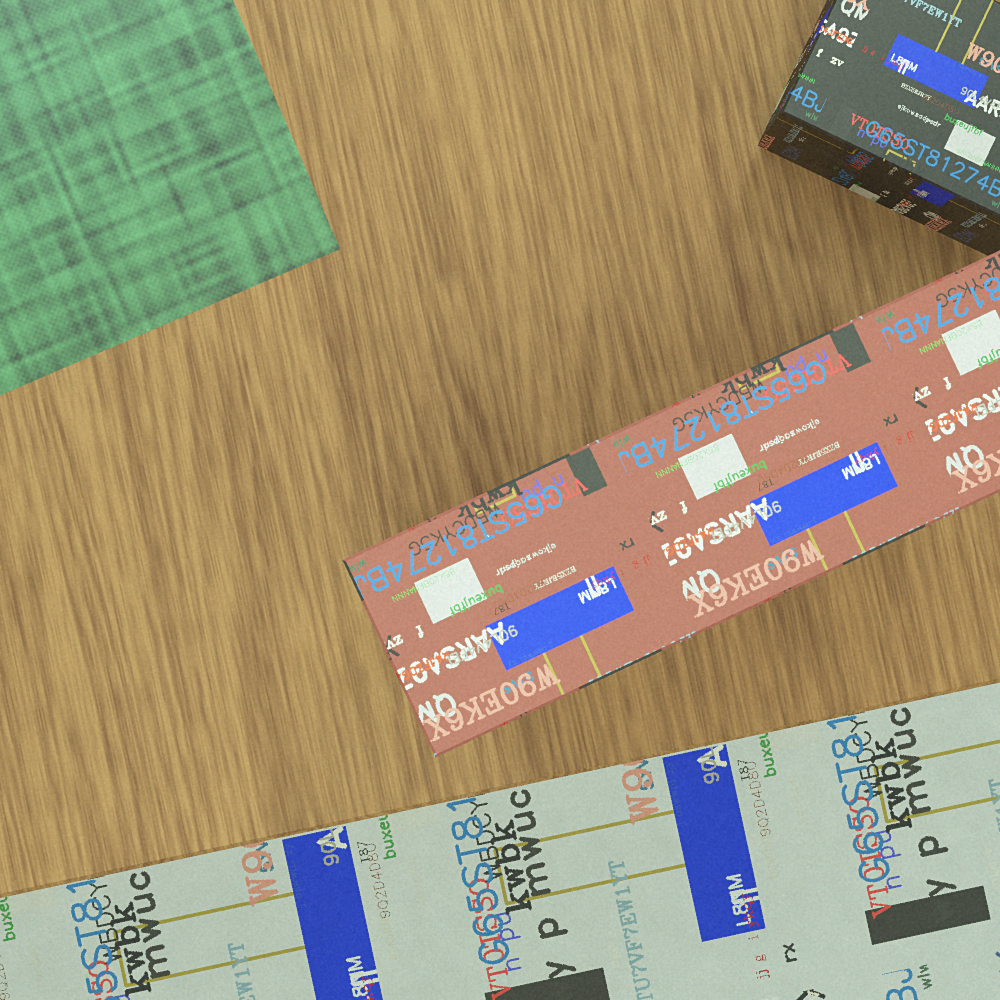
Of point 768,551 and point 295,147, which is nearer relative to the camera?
point 768,551

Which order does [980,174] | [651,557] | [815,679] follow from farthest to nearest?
[815,679], [980,174], [651,557]

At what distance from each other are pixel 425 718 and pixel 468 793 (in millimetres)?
268

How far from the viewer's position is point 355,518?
766 mm

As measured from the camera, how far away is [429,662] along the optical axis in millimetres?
505

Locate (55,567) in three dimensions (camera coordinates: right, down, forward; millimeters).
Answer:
(-176, 27, 766)

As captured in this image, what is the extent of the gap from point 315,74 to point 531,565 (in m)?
0.332

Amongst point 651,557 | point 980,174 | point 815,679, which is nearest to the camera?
point 651,557

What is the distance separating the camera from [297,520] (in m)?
0.766

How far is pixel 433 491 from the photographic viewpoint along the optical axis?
76.6 centimetres

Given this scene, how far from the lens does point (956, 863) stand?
152.2cm

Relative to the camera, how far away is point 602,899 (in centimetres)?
152.1

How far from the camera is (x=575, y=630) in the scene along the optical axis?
50.5 cm

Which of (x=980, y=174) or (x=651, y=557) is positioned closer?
(x=651, y=557)

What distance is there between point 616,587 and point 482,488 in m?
0.265

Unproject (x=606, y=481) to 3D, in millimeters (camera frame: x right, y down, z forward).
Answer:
(28, -5, 505)

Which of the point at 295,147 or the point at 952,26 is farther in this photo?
the point at 295,147

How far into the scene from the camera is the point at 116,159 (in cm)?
76.7

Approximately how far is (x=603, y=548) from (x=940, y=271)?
0.318 meters

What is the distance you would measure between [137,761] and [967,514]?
343 mm

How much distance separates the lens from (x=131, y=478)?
0.766 metres

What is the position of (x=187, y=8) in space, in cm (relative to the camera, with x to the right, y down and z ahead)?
(-12.4, -19.5, 76.7)

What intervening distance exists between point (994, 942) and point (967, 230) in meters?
0.924
